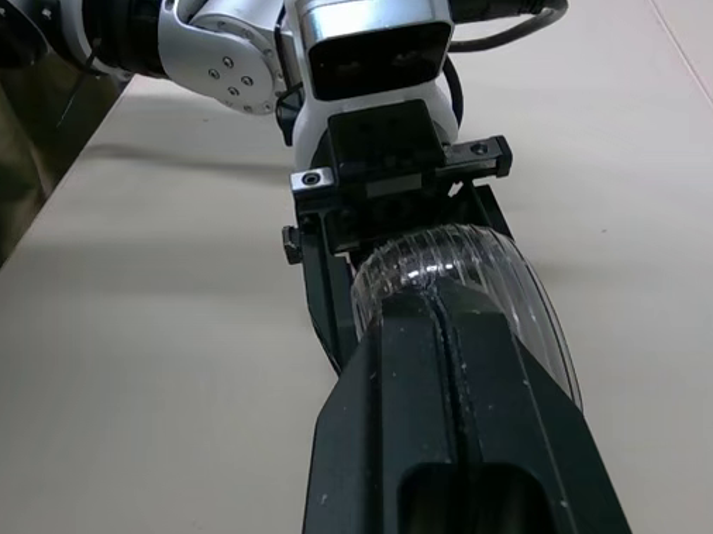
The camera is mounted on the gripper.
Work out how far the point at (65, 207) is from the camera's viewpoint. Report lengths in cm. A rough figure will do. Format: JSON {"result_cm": 30}
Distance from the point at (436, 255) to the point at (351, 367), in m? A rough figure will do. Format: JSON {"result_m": 0.06}
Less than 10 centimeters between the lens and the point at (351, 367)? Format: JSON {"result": true}
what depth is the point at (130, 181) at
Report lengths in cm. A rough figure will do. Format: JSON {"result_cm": 32}
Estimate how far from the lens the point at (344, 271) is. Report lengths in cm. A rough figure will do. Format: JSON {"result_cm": 18}
